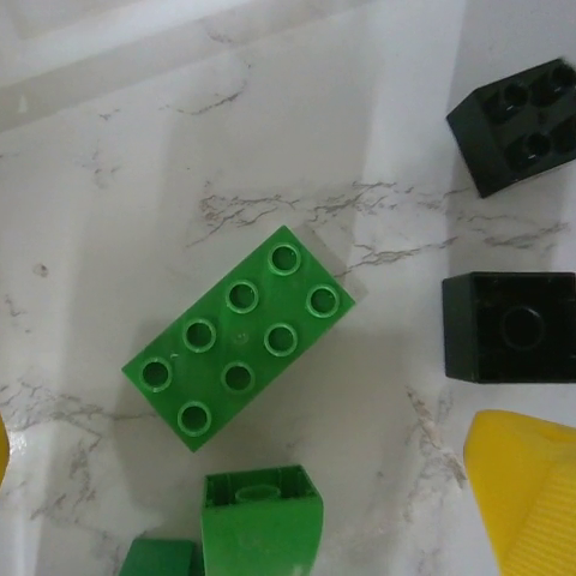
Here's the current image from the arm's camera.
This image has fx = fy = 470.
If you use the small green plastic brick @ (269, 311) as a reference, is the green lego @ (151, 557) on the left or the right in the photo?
Left.

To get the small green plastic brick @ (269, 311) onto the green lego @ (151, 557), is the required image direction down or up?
Down.

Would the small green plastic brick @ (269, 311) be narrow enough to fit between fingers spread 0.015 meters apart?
No.

